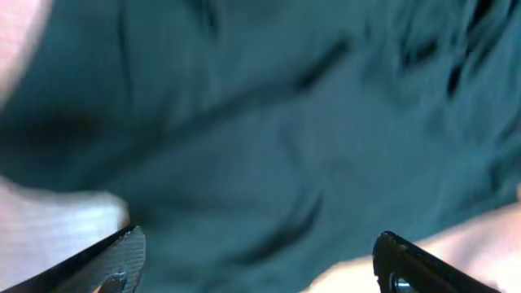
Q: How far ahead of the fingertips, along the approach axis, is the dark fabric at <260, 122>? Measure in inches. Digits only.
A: 6.0
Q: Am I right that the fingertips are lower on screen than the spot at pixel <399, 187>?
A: yes
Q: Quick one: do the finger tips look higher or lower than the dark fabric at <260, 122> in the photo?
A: lower
